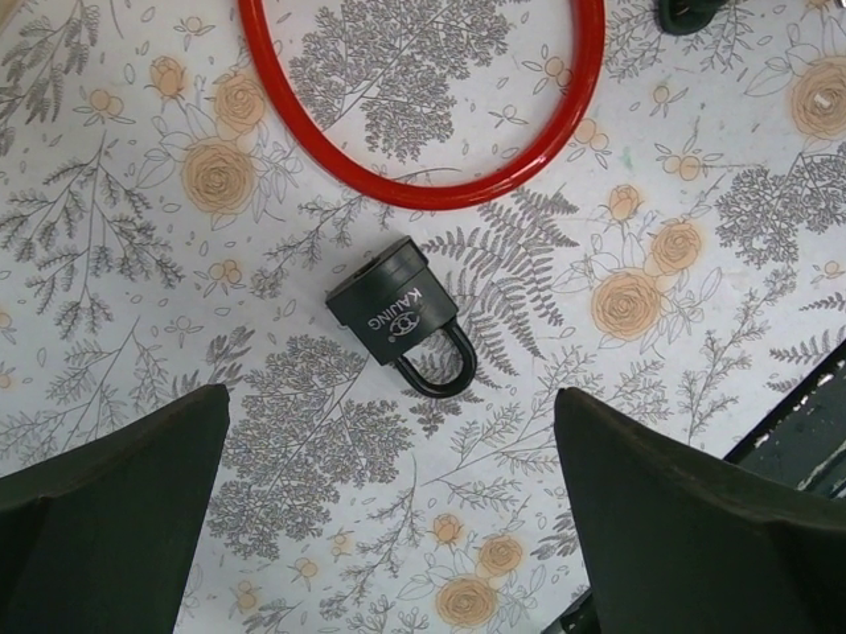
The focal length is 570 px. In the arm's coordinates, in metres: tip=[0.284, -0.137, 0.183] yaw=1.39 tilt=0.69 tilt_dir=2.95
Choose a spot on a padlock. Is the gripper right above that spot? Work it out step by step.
Padlock: at (394, 304)
Going straight down, the gripper lands at: (391, 308)
Error right in the image ≈ 0.001 m
Error up in the image ≈ 0.002 m
Image right, in the arm's axes = (cos(yaw), sin(yaw)) = (cos(1.39), sin(1.39)) = (0.180, 0.984)
Image up, in the arm's axes = (-sin(yaw), cos(yaw)) = (-0.984, 0.180)
Move = error right × image right + error up × image up = 0.001 × (0.180, 0.984) + 0.002 × (-0.984, 0.180) = (-0.002, 0.001) m
Target = tip + move = (0.284, -0.137) + (-0.002, 0.001) = (0.282, -0.136) m
Length of the move = √((-0.002)² + 0.001²) = 0.002 m
Lined up (within 0.02 m)? 0.002 < 0.02, so yes
